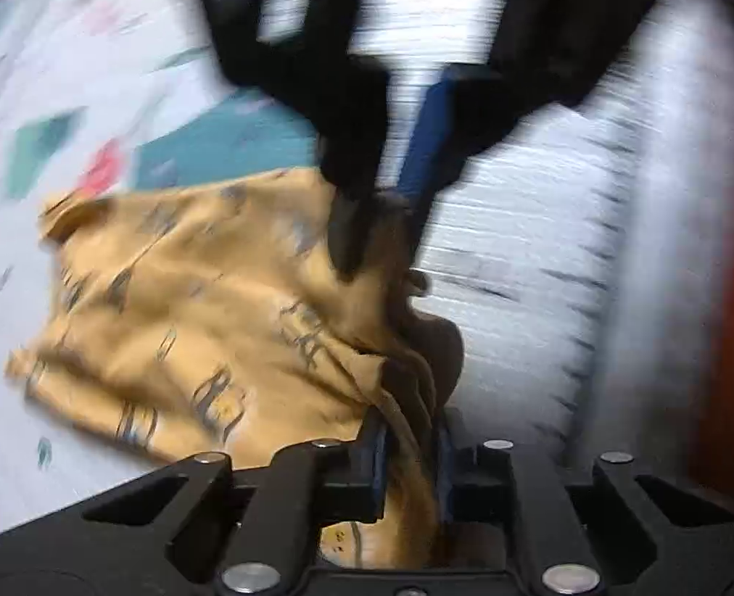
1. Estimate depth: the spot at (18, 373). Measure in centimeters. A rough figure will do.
It's roughly 30 cm from the lens.
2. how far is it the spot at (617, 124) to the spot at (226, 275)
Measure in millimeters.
165 mm
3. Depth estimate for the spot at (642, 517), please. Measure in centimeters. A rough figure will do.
That's 7 cm.
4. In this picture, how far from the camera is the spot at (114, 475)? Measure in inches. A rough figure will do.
It's about 10 in away.
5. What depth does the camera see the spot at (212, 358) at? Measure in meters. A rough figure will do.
Maybe 0.21 m.
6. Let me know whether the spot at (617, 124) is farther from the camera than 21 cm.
No
